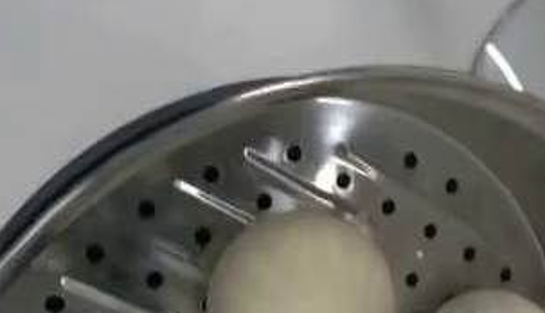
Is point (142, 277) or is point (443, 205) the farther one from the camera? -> point (443, 205)
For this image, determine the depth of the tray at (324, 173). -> approx. 24.9 cm
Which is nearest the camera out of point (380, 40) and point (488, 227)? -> point (488, 227)
